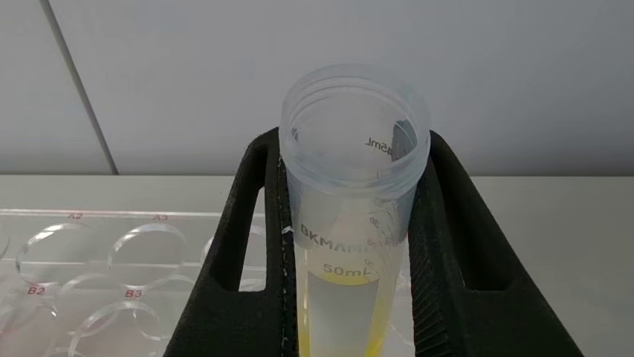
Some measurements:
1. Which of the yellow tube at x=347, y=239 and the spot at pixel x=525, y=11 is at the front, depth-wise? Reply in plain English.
Of the yellow tube at x=347, y=239 and the spot at pixel x=525, y=11, the shallower in depth is the yellow tube at x=347, y=239.
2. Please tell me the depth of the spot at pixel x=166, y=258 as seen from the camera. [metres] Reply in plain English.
The camera is separated from the spot at pixel x=166, y=258 by 0.266 m.
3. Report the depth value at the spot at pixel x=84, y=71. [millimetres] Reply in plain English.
The spot at pixel x=84, y=71 sits 283 mm from the camera.
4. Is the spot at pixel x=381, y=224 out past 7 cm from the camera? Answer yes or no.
Yes.
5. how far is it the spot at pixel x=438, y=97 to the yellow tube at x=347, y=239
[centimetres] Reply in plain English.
The spot at pixel x=438, y=97 and the yellow tube at x=347, y=239 are 20.9 cm apart.
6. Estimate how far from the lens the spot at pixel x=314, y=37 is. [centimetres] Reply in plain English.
The distance between the lens and the spot at pixel x=314, y=37 is 26.8 cm.
